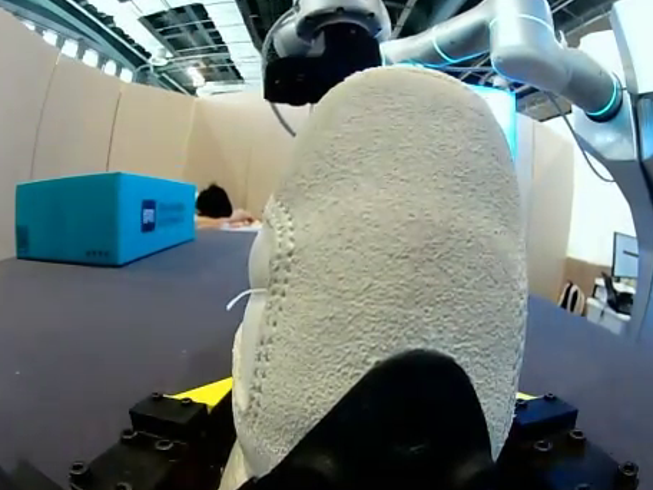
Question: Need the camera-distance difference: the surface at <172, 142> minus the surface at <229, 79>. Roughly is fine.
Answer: -8 feet

